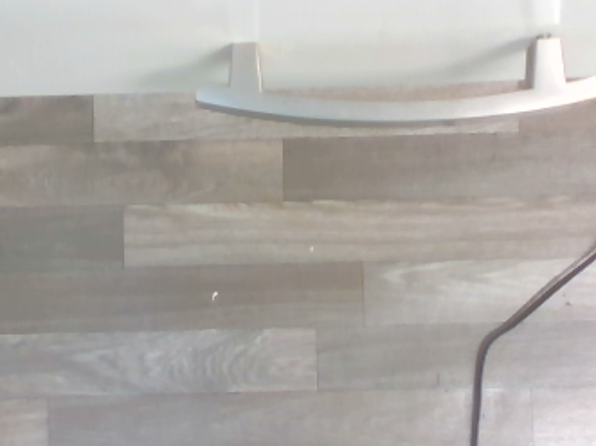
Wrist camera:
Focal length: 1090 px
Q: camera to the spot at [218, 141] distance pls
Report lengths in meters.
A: 1.125 m
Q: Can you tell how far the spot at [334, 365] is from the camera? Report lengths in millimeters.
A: 1111 mm
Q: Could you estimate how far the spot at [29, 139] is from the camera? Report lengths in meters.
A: 1.119 m
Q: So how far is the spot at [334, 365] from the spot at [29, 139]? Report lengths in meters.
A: 0.390 m
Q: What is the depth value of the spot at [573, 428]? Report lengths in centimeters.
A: 111.5 cm
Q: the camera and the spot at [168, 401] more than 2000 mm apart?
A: No
